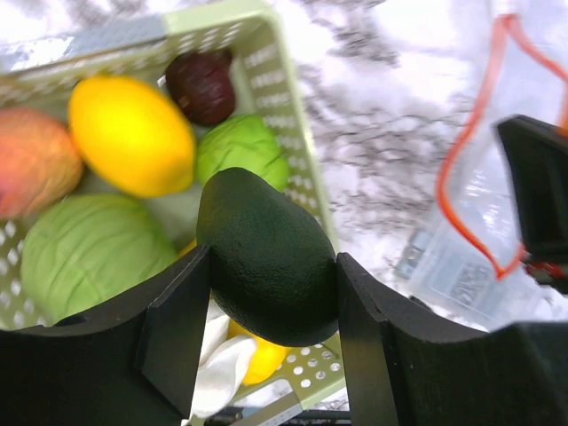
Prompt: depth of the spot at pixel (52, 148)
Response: Approximately 7.9 inches.

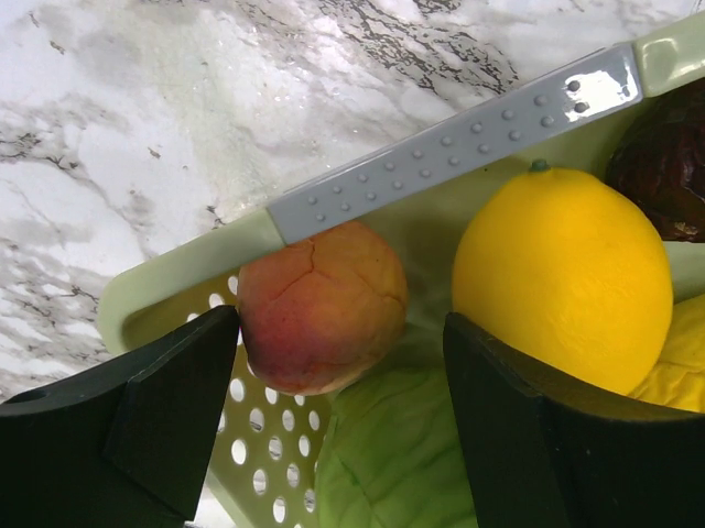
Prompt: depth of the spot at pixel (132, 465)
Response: Approximately 3.2 inches.

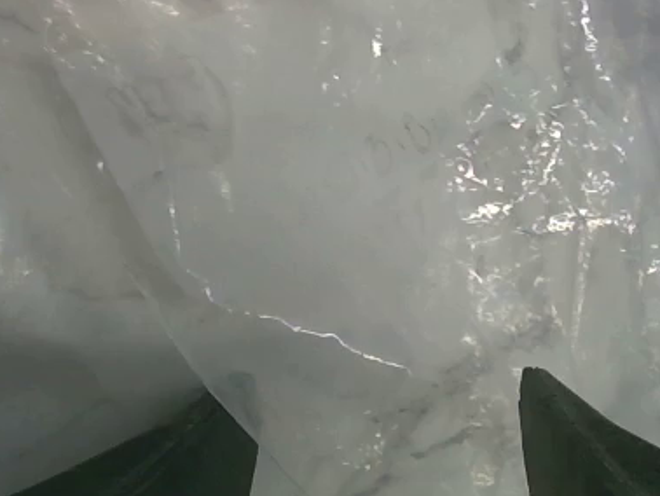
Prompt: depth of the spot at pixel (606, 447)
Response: Approximately 3.6 inches.

